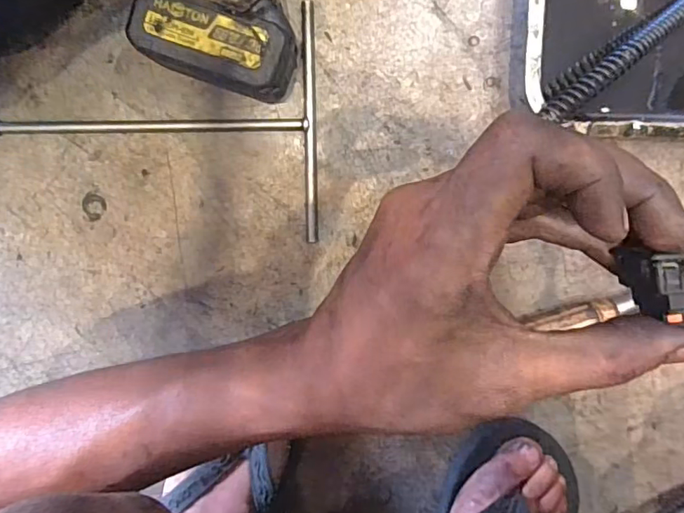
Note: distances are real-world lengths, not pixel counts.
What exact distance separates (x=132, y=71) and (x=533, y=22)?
315 millimetres

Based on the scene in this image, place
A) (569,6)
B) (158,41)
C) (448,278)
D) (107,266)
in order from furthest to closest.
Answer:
(107,266) > (569,6) > (158,41) > (448,278)

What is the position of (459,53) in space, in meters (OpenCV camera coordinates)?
(0.096, -0.168, 0.412)

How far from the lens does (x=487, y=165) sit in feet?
0.430

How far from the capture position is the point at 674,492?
0.486 m

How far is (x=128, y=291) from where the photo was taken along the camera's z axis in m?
0.453

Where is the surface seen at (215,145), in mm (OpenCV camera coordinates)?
(-106, -95, 427)

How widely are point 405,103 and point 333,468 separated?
1.071 feet

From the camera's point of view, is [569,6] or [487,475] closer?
[569,6]

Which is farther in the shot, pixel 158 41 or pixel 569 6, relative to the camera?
pixel 569 6

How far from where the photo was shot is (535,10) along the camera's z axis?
0.359 meters

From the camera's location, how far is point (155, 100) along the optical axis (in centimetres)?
41.7

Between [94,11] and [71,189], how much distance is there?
14.8cm

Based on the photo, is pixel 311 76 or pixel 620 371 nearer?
pixel 620 371

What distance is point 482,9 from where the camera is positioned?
0.405 m

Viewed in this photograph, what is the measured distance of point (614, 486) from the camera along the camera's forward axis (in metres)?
0.490

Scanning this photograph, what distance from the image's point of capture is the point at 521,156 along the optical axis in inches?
5.02

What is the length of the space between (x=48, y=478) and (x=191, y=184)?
271 mm

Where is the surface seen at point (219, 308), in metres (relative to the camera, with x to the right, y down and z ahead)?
(-0.106, 0.042, 0.453)

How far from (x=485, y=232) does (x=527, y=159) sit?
0.021m

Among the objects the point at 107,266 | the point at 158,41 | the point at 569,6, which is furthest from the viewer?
the point at 107,266

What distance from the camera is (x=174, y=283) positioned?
1.483 ft

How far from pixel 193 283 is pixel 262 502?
0.604 feet
